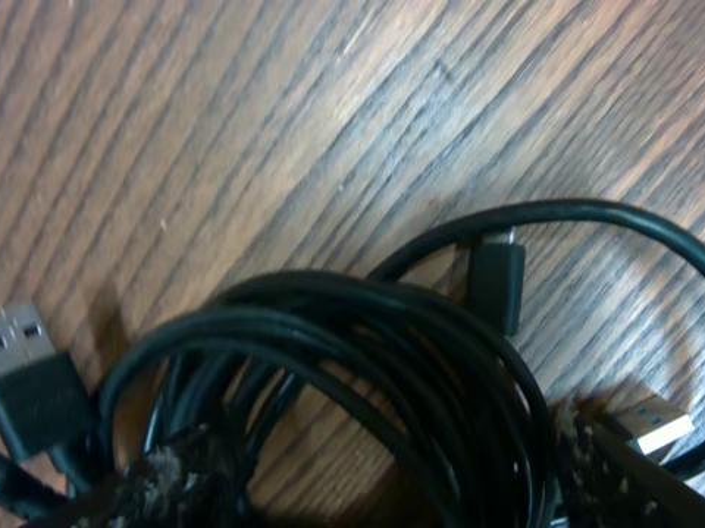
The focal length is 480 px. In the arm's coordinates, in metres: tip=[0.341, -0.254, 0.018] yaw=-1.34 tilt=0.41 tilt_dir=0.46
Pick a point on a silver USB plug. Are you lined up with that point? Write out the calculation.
Silver USB plug: at (9, 339)
Spot straight below the gripper: (405, 420)
Error right in the image ≈ -0.077 m
Error up in the image ≈ 0.018 m
Image right, in the arm's axes = (cos(yaw), sin(yaw)) = (cos(-1.34), sin(-1.34)) = (0.229, -0.973)
Image up, in the arm's axes = (-sin(yaw), cos(yaw)) = (0.973, 0.229)
Move = error right × image right + error up × image up = -0.077 × (0.229, -0.973) + 0.018 × (0.973, 0.229) = (0.000, 0.079) m
Goal = tip + move = (0.341, -0.254) + (0.000, 0.079) = (0.341, -0.175) m
Length of the move = √(0.000² + 0.079²) = 0.079 m
Lined up (within 0.02 m)? 0.079 ≥ 0.02, so no
